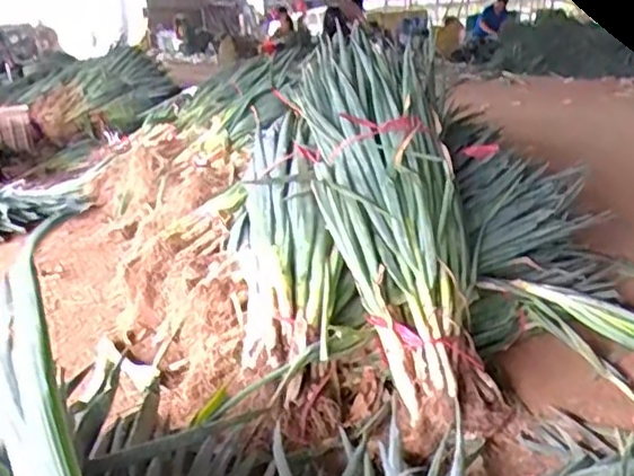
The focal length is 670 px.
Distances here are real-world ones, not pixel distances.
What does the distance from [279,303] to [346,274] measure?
0.15 metres

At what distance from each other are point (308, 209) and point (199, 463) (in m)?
0.59

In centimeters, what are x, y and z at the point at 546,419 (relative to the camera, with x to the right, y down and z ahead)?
(42.9, 33.8, 125.3)

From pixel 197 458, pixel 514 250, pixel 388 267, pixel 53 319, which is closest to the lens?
pixel 197 458

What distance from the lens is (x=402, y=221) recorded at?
1.34 metres

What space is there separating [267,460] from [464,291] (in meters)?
0.52

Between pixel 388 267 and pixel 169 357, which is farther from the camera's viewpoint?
pixel 169 357

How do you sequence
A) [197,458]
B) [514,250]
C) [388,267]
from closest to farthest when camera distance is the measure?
[197,458] < [388,267] < [514,250]

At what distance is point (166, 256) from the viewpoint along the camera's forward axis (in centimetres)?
170.0

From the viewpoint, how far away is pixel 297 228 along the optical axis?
56.73 inches

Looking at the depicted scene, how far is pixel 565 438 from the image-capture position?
118.5 centimetres

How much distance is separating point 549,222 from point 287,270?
2.037 feet

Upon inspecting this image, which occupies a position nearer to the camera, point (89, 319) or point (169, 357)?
point (169, 357)

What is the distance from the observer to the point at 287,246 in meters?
1.44

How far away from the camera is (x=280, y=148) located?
1597 mm

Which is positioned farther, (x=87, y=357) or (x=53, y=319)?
(x=53, y=319)

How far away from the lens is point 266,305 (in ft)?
4.62

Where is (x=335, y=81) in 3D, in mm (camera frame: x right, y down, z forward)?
(41, -347, 1492)

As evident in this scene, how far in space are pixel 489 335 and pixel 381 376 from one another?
26.2 centimetres

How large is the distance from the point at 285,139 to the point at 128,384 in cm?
67.7

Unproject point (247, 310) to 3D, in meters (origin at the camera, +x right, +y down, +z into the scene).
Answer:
(-0.152, 0.160, 1.471)

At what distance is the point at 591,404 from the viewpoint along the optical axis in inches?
51.14

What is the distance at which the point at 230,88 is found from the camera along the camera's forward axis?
253.2cm
